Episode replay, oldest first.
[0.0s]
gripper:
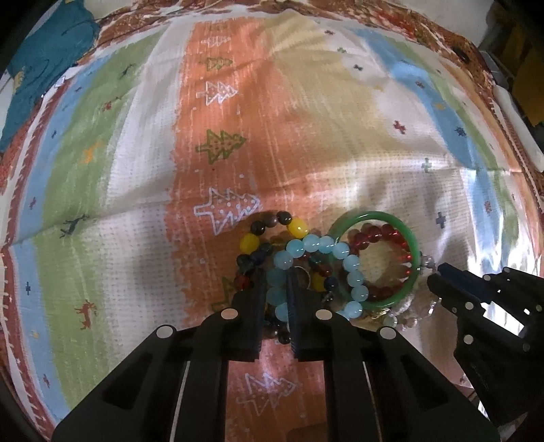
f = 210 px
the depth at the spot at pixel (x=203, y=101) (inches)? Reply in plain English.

From where the picture was taken, the spot at pixel (x=203, y=101) is about 6.7 inches away.

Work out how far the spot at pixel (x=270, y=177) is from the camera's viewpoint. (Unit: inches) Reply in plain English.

Measured from the camera, the spot at pixel (x=270, y=177) is 5.8 inches away.

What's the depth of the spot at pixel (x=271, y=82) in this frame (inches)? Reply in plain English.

From the viewpoint of this photo, the spot at pixel (x=271, y=82) is 7.3 inches away.

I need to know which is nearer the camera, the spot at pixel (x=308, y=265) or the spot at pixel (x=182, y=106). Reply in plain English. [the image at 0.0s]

Between the spot at pixel (x=308, y=265) and the spot at pixel (x=182, y=106), the one more in the foreground is the spot at pixel (x=308, y=265).

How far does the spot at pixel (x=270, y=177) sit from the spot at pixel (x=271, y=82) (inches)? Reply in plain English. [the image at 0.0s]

Going straight from the spot at pixel (x=271, y=82) to the spot at pixel (x=270, y=177) covers 4.9 inches.

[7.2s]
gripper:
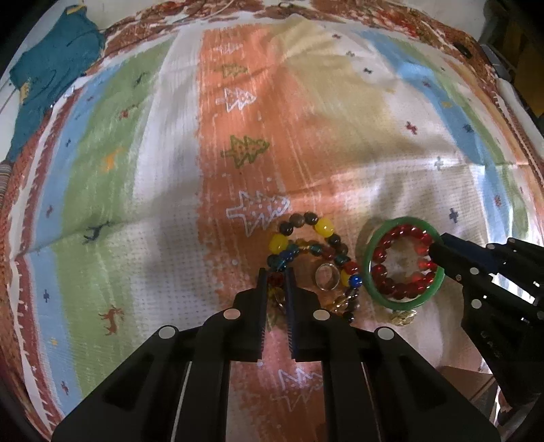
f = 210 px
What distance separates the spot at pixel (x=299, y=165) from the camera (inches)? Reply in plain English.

Measured from the camera, the spot at pixel (x=299, y=165) is 6.4 inches away.

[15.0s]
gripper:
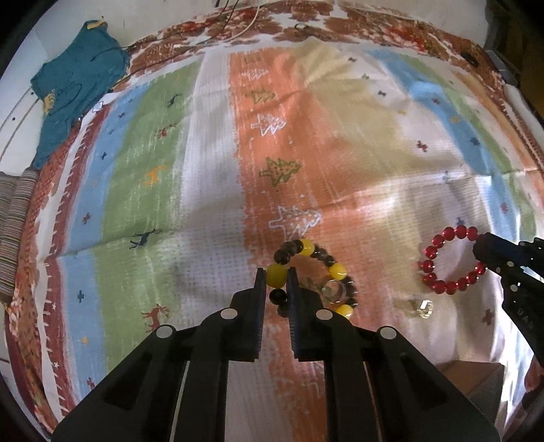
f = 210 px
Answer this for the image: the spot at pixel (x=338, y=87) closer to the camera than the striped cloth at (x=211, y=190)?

Nope

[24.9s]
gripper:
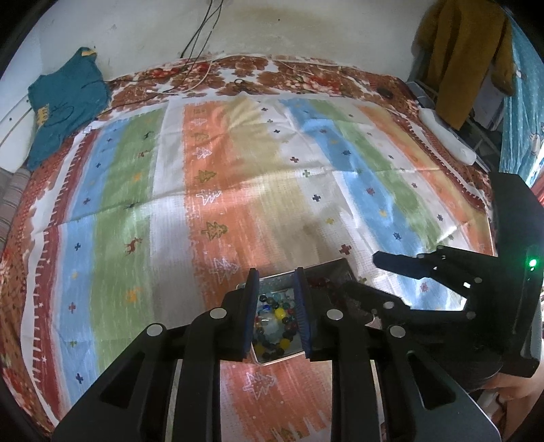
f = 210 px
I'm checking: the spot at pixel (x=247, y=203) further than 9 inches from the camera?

Yep

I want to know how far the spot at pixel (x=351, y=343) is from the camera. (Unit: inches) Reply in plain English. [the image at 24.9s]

The spot at pixel (x=351, y=343) is at a depth of 2.4 inches.

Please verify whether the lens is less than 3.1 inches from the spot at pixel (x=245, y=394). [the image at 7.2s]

Nope

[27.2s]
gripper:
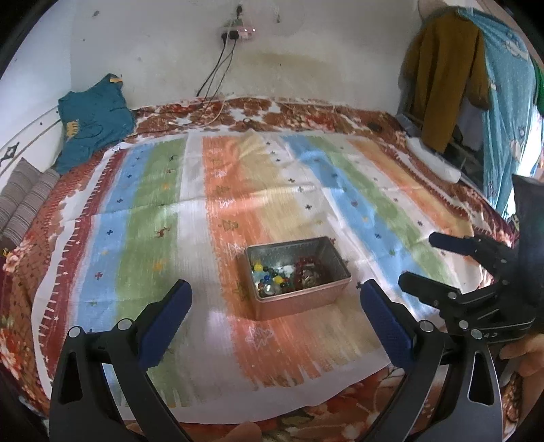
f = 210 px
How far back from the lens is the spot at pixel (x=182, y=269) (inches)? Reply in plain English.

The camera sees the spot at pixel (x=182, y=269) at a depth of 12.4 inches.

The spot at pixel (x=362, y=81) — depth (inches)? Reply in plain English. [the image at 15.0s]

The distance between the lens and the spot at pixel (x=362, y=81) is 10.4 inches.

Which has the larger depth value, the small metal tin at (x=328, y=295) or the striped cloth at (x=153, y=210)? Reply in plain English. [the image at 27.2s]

Out of the small metal tin at (x=328, y=295) and the striped cloth at (x=153, y=210), the one further from the camera is the striped cloth.

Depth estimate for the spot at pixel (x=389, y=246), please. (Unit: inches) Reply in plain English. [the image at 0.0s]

From where the picture was taken, the spot at pixel (x=389, y=246) is about 5.9 inches away.

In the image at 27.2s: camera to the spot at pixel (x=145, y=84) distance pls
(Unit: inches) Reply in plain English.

The spot at pixel (x=145, y=84) has a depth from the camera of 29.6 inches.

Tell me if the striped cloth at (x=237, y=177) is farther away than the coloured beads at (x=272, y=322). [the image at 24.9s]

Yep

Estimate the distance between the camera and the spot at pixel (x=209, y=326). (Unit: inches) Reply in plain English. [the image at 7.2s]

Relative to the camera, the spot at pixel (x=209, y=326) sits at a depth of 2.6 inches.

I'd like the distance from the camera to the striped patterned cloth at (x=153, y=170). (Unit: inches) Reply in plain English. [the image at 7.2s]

The camera sees the striped patterned cloth at (x=153, y=170) at a depth of 6.3 inches.

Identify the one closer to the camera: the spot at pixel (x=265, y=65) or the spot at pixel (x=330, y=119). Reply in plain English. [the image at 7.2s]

Of the spot at pixel (x=265, y=65) and the spot at pixel (x=330, y=119), the one in front from the camera's view is the spot at pixel (x=330, y=119).

